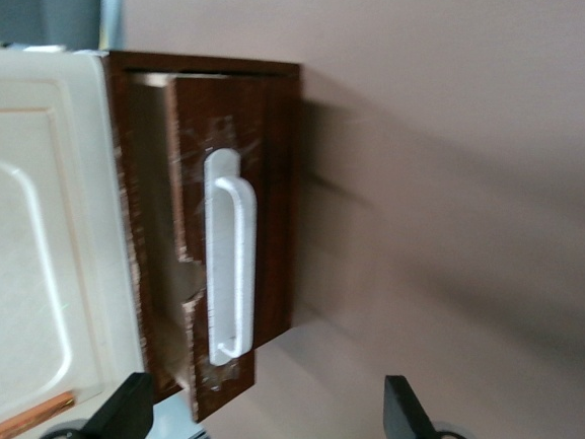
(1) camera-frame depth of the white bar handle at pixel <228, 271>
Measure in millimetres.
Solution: 351 mm
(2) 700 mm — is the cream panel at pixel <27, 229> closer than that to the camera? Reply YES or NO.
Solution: YES
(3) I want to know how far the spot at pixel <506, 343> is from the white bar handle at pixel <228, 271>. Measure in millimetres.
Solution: 250 mm
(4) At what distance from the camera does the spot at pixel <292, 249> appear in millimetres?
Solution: 499 mm
